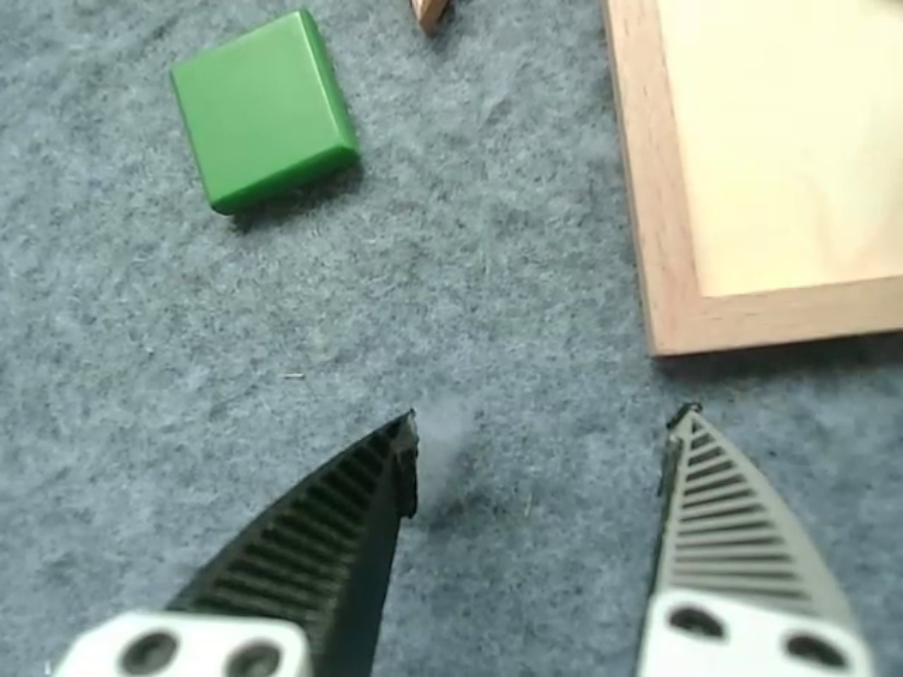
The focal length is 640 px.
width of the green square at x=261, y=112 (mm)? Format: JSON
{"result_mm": 35}
